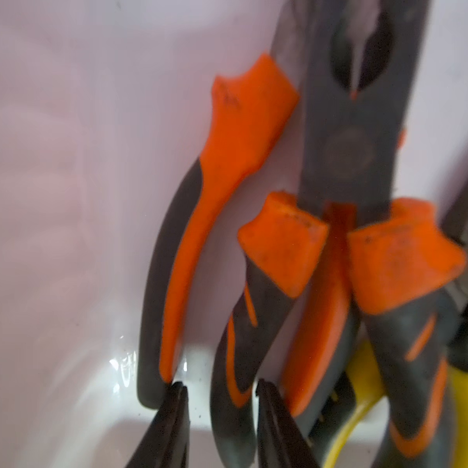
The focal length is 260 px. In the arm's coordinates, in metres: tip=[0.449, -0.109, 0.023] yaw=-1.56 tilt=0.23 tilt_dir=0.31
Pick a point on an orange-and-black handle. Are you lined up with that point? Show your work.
Orange-and-black handle: at (256, 100)
Going straight down, the gripper lands at: (230, 391)
Gap right in the picture ≈ 0.008 m
Gap up in the picture ≈ 0.087 m
Picture right, in the arm's axes = (cos(yaw), sin(yaw)) = (cos(-1.56), sin(-1.56)) = (0.011, -1.000)
Picture up, in the arm's axes = (-sin(yaw), cos(yaw)) = (1.000, 0.011)
Move = gap right × picture right + gap up × picture up = 0.008 × (0.011, -1.000) + 0.087 × (1.000, 0.011) = (0.087, -0.007) m
Goal = tip + move = (0.449, -0.109) + (0.087, -0.007) = (0.536, -0.116) m
Length of the move = √(0.087² + (-0.007)²) = 0.087 m
Lined up (within 0.02 m)? 0.087 ≥ 0.02, so no
